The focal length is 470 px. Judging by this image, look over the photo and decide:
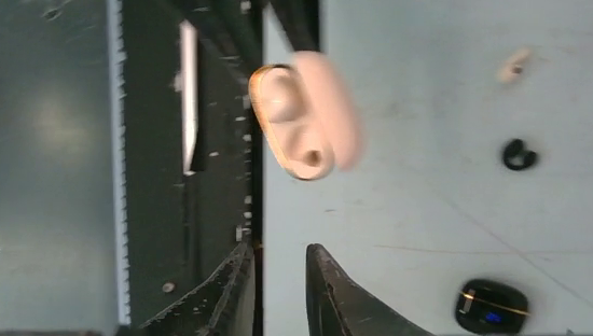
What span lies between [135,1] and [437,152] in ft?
0.96

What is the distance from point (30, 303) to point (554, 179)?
49.0 cm

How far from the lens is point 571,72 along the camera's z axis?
36.4cm

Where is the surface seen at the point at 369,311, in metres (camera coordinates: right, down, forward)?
(0.014, 0.028, 0.089)

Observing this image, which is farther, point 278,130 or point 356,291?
point 278,130

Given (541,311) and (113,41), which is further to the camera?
(113,41)

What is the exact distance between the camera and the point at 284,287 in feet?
1.33

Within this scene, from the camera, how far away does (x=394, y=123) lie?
0.39 m

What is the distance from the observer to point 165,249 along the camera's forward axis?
1.368 feet

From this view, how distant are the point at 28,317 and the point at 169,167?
0.22m

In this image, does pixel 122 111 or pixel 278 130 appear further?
pixel 122 111

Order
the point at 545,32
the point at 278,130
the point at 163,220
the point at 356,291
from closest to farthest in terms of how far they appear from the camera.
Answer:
the point at 356,291, the point at 278,130, the point at 545,32, the point at 163,220

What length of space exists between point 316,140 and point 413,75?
20.8 centimetres

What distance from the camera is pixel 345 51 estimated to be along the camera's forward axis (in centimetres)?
39.2

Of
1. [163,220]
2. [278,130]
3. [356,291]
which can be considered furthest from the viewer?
[163,220]

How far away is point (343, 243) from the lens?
395mm

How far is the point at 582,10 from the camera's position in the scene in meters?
0.36

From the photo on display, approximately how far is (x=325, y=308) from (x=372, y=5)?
1.088 ft

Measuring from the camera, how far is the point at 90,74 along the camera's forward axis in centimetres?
42.7

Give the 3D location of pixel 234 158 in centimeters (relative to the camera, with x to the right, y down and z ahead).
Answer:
(-5.5, -0.8, 40.7)

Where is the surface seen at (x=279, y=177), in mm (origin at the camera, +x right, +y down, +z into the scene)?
(-15, 8, 403)

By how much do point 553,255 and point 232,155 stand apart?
0.901 feet

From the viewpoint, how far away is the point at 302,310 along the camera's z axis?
0.40 metres
